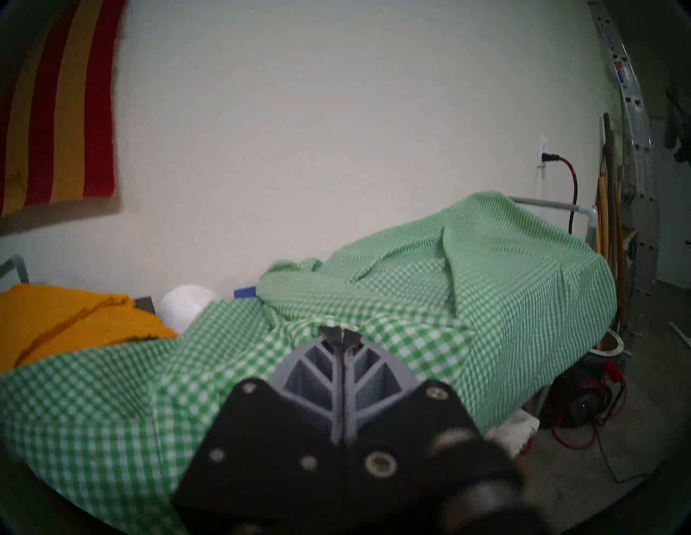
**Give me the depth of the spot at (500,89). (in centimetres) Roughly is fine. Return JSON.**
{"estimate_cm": 63}

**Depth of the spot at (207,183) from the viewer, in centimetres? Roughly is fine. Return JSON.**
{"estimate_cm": 38}

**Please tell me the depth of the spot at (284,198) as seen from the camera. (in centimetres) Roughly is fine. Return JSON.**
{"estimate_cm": 44}

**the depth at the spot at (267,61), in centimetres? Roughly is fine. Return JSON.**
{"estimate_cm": 37}

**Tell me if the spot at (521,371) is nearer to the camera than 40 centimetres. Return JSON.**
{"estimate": true}

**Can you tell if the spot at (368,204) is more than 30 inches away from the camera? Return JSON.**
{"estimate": false}

